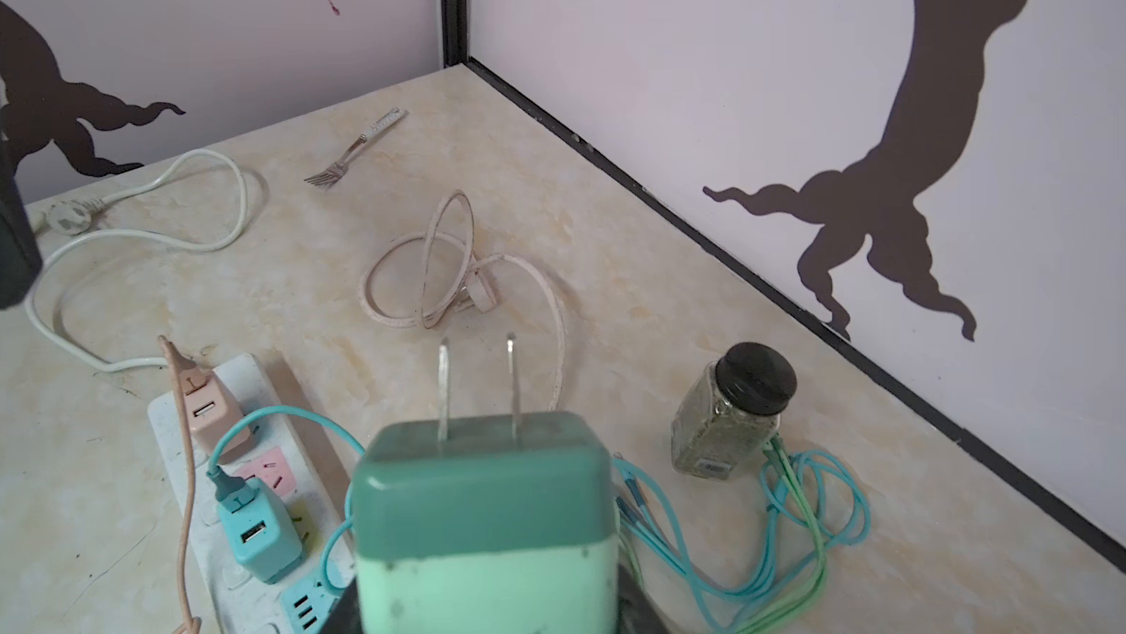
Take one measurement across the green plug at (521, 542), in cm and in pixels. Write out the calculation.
True size ≈ 4.0 cm
Opposite edges: (356, 553), (617, 537)
Size in pixels = √((617 - 356)² + (553 - 537)²) = 261 px
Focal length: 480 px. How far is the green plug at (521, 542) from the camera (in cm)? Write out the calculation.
Distance = focal length · true size / size in pixels = 480 · 4.0 / 261 = 7.4 cm
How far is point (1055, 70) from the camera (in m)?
0.304
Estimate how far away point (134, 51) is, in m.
0.551
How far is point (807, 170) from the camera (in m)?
0.443
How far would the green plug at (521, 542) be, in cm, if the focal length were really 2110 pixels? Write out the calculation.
Distance = focal length · true size / size in pixels = 2110 · 4.0 / 261 = 32.3 cm
